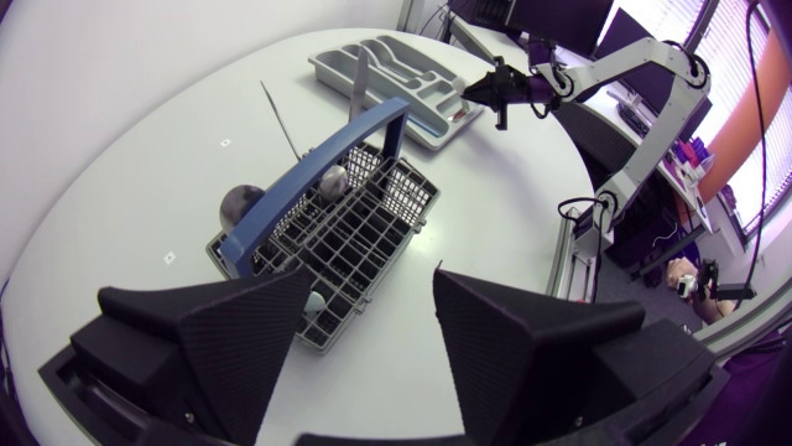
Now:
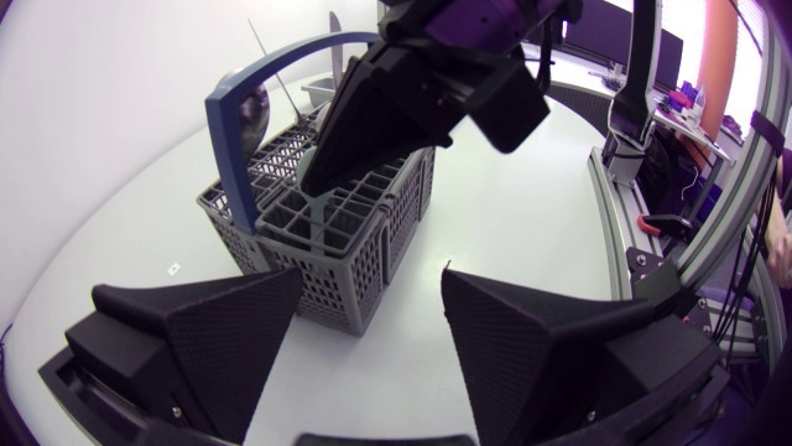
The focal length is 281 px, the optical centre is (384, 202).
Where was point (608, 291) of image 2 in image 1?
hidden
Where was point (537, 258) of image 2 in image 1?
hidden
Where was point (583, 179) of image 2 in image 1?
[550, 235]
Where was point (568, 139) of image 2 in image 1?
[555, 182]
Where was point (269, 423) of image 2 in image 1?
hidden
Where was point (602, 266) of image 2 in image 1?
hidden
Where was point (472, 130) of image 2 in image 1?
[465, 152]
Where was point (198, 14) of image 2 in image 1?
out of view
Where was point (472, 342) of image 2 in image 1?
on the gripper
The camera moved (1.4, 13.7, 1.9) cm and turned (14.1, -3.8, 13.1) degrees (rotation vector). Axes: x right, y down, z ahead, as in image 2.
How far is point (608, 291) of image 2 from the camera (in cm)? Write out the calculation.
In image 1: hidden, so can't triangulate
Depth by eye ~ 24.0 cm
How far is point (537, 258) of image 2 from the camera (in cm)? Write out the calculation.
In image 1: hidden, so can't triangulate
Depth by eye ~ 29.0 cm
